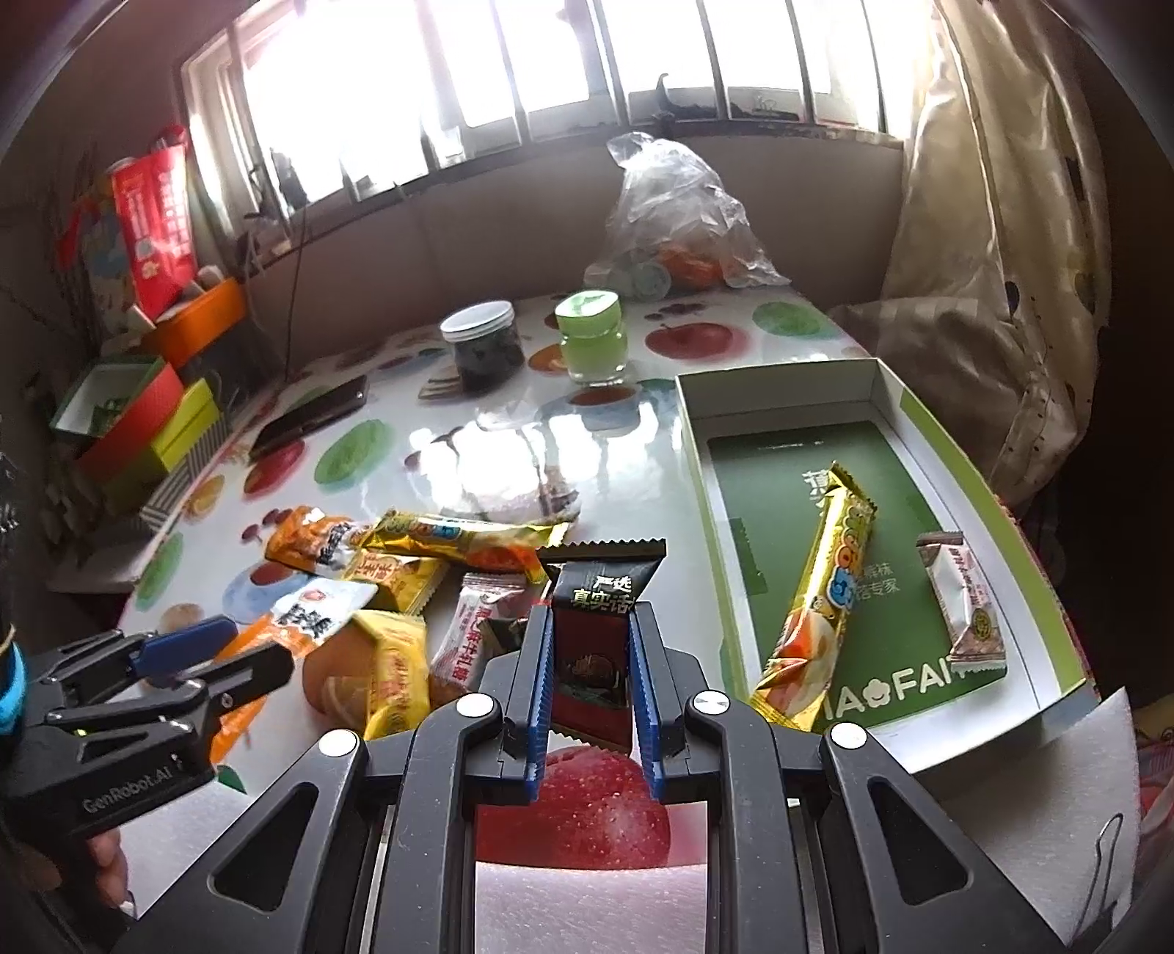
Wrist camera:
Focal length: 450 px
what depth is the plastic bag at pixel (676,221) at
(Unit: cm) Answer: Around 41.3 cm.
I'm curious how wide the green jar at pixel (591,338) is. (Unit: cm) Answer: I'd put it at 5.4 cm.
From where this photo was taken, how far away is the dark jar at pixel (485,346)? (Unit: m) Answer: It's about 0.385 m away.
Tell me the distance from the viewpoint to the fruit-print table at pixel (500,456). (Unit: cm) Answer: 31.4 cm from the camera.
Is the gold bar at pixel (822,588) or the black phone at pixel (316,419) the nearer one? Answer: The gold bar is closer.
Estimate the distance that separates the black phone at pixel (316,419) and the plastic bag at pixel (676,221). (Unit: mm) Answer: My estimate is 445 mm.
